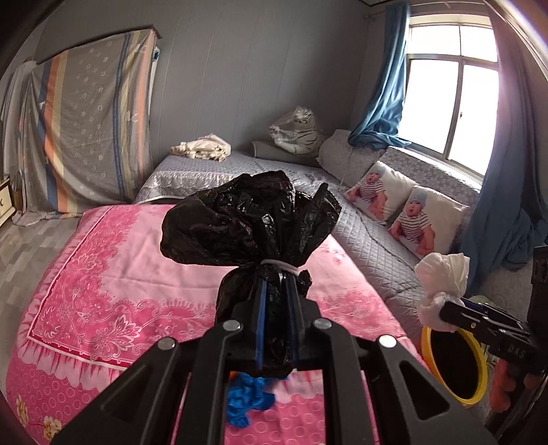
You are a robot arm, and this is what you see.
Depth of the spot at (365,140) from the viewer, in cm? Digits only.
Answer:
155.4
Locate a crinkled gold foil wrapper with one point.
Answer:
can't see any crinkled gold foil wrapper
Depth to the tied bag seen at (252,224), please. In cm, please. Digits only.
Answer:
13.6
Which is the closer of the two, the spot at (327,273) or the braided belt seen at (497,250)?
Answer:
not in view
